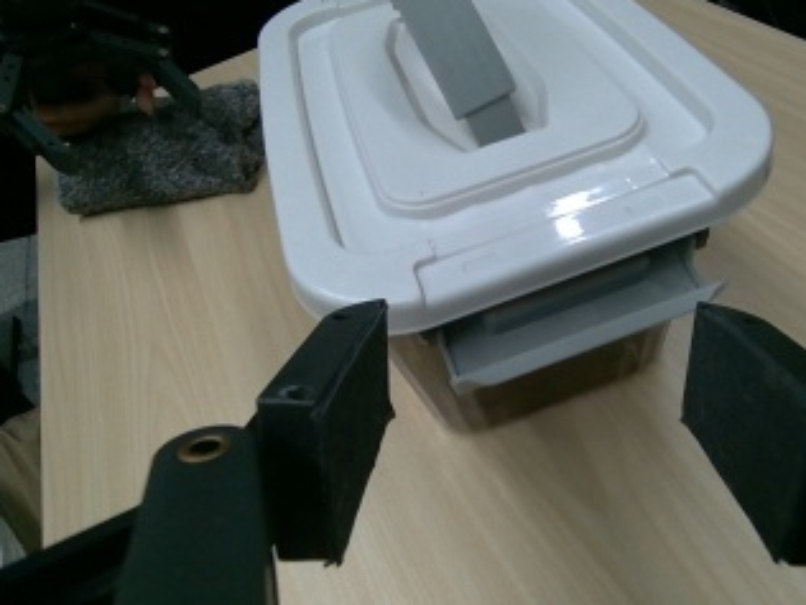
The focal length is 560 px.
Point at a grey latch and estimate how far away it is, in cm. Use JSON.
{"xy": [460, 52], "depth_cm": 20.1}
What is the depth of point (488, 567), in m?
0.234
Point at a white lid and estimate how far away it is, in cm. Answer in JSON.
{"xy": [434, 223], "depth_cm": 18.3}
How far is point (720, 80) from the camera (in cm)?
20.2
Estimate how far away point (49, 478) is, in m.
0.296
